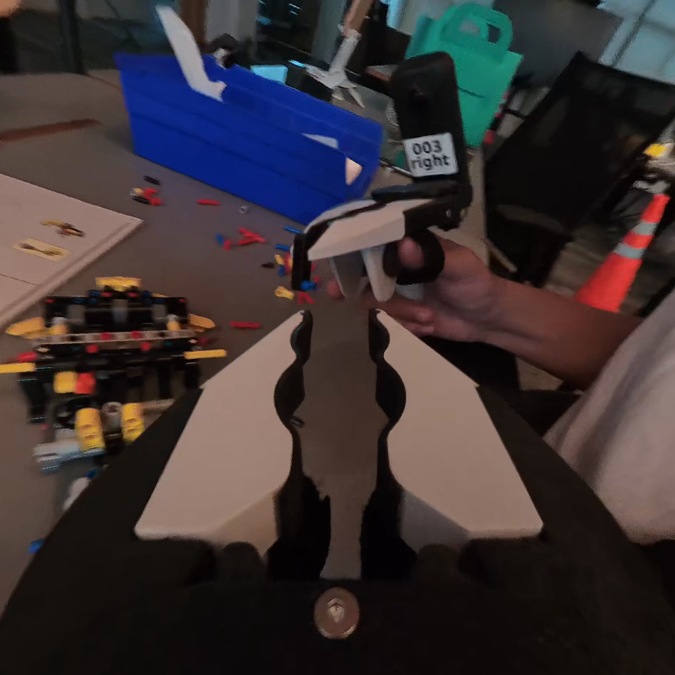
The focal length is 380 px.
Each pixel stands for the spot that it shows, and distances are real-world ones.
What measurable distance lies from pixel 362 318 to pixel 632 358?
0.711ft

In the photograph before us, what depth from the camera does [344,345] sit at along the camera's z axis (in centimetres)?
34.1

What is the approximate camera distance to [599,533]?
61 millimetres

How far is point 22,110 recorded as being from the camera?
19.84 inches

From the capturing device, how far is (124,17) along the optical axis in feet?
14.215

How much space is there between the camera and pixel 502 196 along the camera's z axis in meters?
1.244

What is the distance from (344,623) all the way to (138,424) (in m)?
0.145

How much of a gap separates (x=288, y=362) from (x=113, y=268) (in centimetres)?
29.4

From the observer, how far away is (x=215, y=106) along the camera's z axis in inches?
16.88

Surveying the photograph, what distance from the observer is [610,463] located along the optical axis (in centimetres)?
20.3

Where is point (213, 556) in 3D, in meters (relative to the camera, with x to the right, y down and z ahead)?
(-0.020, 0.036, 0.062)

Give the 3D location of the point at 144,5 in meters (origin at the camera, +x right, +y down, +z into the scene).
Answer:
(-2.188, -3.771, 4.507)

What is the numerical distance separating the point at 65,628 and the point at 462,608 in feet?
0.175

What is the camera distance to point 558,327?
33.3 cm

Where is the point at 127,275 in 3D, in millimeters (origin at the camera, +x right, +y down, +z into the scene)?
(-177, -52, 329)

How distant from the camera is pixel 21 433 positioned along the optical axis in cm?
21.0
